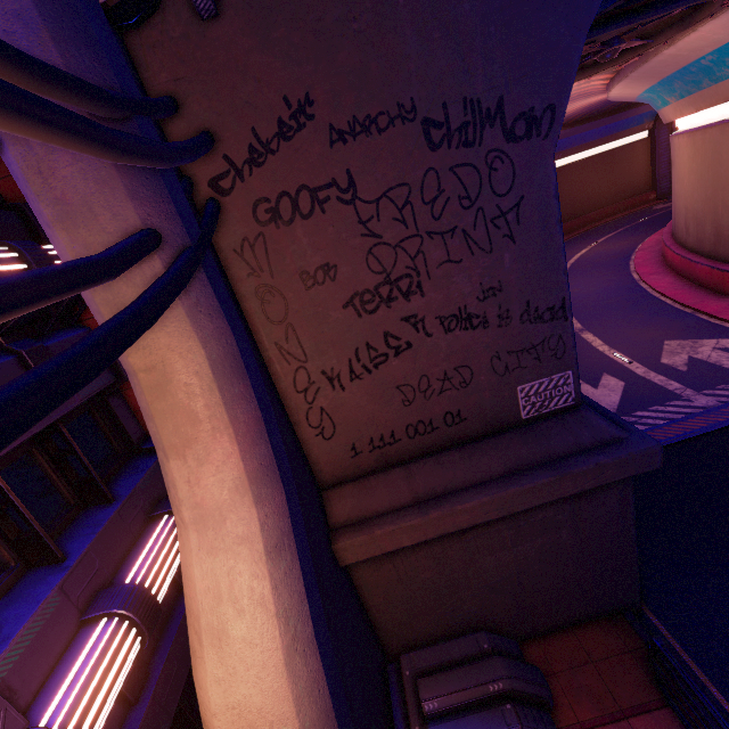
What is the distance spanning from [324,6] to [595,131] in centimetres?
5137

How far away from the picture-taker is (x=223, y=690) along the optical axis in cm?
308

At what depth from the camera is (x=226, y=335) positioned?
3637 mm

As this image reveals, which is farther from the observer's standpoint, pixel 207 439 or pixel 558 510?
pixel 558 510

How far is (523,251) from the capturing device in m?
5.10

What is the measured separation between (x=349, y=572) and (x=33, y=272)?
6.11 metres

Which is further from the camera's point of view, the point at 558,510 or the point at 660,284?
the point at 660,284

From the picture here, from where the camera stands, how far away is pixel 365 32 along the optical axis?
4.14m

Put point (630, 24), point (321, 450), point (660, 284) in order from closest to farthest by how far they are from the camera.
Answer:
1. point (321, 450)
2. point (630, 24)
3. point (660, 284)

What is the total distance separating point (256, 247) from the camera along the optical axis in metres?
4.80

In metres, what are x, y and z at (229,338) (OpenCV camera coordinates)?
(-1.36, -0.26, 3.66)

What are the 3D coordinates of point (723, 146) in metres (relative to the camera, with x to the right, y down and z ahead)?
(16.44, -9.98, 16.67)

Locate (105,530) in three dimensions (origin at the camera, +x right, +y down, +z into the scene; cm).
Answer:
(-390, 250, 549)

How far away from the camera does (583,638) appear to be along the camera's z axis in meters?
6.91

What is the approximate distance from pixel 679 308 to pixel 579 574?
1792 centimetres

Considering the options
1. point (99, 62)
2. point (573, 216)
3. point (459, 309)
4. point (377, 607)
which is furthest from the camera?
point (573, 216)

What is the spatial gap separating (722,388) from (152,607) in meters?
16.7

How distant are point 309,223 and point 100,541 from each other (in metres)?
5.47

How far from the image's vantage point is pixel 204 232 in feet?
12.3

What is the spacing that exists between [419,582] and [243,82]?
780 cm

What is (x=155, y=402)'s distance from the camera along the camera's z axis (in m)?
3.52

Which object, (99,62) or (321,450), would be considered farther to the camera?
(321,450)

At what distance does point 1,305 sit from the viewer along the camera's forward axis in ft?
5.09
